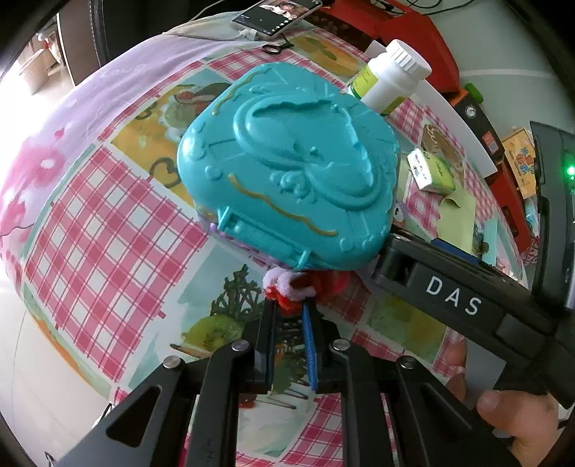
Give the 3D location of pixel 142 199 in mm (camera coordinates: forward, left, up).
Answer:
(121, 95, 31)

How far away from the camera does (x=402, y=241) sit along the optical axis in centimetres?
6.8

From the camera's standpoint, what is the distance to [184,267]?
0.407ft

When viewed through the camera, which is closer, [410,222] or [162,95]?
[162,95]

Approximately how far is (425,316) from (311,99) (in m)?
0.203

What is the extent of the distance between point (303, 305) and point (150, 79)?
0.234m

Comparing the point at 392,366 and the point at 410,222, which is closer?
the point at 392,366

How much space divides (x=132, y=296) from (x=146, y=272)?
0.72 inches

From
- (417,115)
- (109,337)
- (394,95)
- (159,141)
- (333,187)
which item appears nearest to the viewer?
(333,187)

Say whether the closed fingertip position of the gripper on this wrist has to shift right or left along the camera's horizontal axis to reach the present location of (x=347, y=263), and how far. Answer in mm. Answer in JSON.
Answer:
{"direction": "right", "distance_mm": 19}

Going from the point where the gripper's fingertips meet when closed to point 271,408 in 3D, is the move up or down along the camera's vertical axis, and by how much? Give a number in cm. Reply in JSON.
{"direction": "down", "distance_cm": 6.9}

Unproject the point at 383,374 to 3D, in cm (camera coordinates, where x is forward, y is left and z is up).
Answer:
(6.4, -3.5, -4.6)

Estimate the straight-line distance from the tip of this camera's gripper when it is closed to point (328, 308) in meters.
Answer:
0.035

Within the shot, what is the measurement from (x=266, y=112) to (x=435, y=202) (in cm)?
24.1

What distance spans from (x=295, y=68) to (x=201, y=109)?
4.20 inches

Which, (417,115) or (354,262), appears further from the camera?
(417,115)

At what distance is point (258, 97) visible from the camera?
0.062 meters

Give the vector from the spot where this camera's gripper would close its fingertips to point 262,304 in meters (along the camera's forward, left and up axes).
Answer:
(0.004, 0.015, -0.001)

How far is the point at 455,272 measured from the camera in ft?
0.201

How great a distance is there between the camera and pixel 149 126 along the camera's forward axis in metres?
0.127

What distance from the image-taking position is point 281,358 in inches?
5.04

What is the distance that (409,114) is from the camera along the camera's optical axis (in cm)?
25.4

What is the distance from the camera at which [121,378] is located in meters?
0.090

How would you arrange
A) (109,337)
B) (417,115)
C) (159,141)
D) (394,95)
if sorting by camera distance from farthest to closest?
(417,115), (394,95), (159,141), (109,337)

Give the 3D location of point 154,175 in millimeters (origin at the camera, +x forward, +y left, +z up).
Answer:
(125, 90, 49)

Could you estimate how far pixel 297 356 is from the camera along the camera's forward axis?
13.2cm

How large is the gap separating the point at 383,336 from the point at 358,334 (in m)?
0.026
